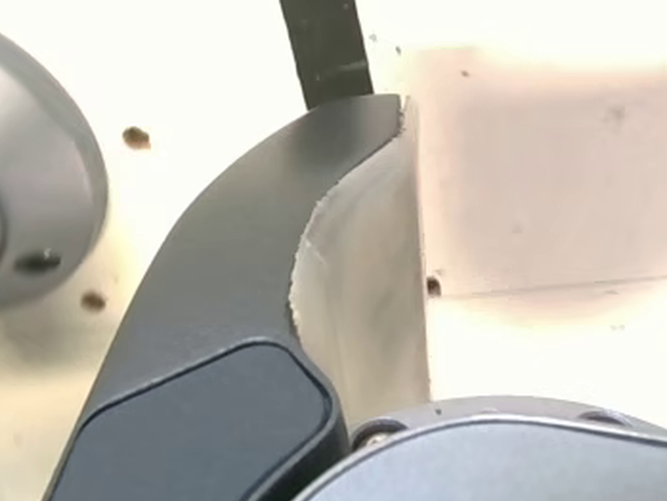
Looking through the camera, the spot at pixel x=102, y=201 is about 0.21 metres away.
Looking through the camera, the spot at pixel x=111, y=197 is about 0.22 metres away.
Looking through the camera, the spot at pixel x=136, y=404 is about 0.07 metres away.
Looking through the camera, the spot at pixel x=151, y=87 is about 0.19 metres away.
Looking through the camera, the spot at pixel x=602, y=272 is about 0.21 metres away.
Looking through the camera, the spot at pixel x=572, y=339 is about 0.23 metres away.
